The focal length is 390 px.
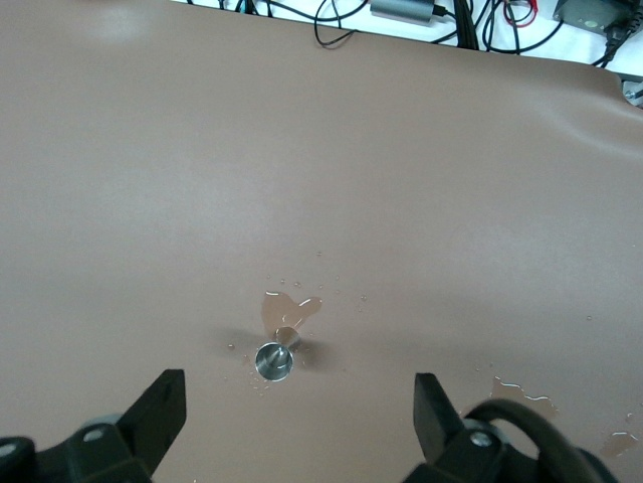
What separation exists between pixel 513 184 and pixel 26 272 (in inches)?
30.42

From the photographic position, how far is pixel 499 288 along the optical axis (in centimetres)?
59.2

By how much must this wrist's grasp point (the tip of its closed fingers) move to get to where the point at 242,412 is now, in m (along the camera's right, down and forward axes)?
(-0.117, 0.195, 0.436)

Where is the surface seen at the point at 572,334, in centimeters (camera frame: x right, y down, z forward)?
(37.8, 13.5, 59.0)

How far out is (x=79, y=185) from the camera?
1.994 feet

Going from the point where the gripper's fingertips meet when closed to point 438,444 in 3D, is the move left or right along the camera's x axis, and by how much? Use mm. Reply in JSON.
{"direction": "right", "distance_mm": 45}

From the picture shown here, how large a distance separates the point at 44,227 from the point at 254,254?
33.7 centimetres

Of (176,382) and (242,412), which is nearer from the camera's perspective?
(176,382)

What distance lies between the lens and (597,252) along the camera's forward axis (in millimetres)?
590

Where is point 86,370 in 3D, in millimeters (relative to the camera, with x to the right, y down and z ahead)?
(-374, 196, 607)

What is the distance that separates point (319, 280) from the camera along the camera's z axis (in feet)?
1.962

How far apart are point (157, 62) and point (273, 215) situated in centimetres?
30.3

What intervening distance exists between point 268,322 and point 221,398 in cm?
14.0

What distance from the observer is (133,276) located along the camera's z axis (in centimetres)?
60.5

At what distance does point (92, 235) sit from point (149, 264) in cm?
10.1

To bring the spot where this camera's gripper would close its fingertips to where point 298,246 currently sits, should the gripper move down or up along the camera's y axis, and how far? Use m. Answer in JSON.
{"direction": "up", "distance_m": 0.062}

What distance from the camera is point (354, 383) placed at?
1.955ft

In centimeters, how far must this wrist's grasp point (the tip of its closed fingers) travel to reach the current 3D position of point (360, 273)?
43.8

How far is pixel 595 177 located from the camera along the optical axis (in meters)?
0.591

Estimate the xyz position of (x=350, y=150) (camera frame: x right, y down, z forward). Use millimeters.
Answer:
(39, -147, 599)

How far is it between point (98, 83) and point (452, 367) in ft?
2.320

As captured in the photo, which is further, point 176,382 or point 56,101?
point 56,101

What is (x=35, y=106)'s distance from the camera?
0.610 m

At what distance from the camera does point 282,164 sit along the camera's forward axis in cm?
60.1

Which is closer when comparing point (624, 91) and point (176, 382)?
point (176, 382)
